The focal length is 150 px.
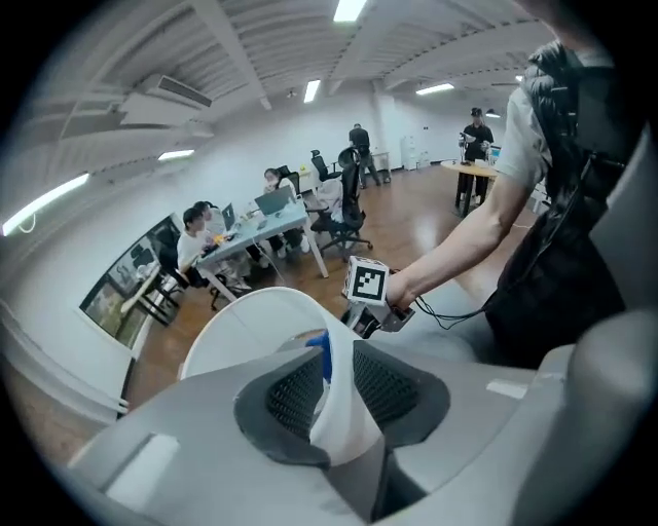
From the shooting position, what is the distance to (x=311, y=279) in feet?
5.802

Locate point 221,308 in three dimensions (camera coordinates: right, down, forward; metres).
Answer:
(-1.478, 0.577, 1.745)

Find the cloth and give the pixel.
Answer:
[324, 354]

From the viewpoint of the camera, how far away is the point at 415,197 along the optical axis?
8.890 feet

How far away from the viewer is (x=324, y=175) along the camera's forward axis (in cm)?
400.2

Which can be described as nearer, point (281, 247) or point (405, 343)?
point (405, 343)

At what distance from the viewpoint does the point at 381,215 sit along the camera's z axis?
2480 mm

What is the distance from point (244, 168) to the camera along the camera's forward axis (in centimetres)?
348.8

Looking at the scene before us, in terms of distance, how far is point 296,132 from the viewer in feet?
10.885

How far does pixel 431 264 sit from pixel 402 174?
4.955 meters

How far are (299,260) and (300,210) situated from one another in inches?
34.57

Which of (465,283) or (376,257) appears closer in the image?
(465,283)

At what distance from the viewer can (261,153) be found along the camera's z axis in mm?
3402

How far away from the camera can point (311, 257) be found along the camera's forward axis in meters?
2.077

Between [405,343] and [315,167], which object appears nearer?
[405,343]

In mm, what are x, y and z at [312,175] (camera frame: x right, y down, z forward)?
(-612, -2529, 3977)

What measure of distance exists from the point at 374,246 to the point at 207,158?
15.894 feet

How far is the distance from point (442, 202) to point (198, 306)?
4.415 meters
